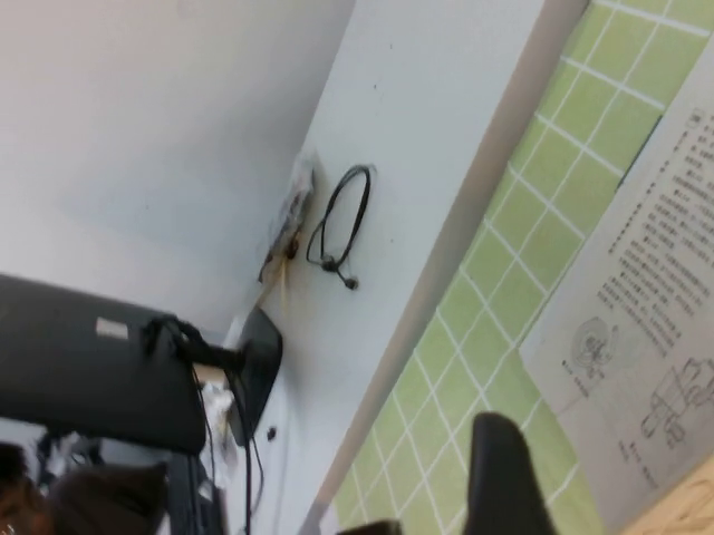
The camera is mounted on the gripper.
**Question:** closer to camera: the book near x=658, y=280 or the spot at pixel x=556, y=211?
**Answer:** Looking at the book near x=658, y=280 and the spot at pixel x=556, y=211, the camera sits closer to the book near x=658, y=280.

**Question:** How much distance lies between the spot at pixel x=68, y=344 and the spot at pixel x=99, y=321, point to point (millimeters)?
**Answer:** The segment joining the spot at pixel x=68, y=344 and the spot at pixel x=99, y=321 has a length of 104 millimetres.

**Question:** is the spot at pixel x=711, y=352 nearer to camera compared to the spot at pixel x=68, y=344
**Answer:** Yes

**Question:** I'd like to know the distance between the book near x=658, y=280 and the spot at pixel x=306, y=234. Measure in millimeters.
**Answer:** From the book near x=658, y=280 to the spot at pixel x=306, y=234 it is 729 millimetres.

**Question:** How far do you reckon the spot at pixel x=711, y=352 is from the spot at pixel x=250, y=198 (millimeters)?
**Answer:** A straight line from the spot at pixel x=711, y=352 to the spot at pixel x=250, y=198 would be 1544 millimetres long.

